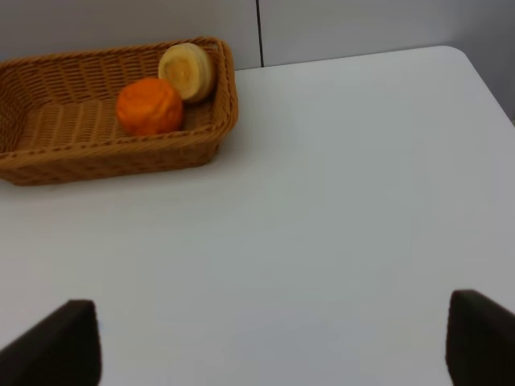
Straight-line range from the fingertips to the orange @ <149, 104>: 446 millimetres.
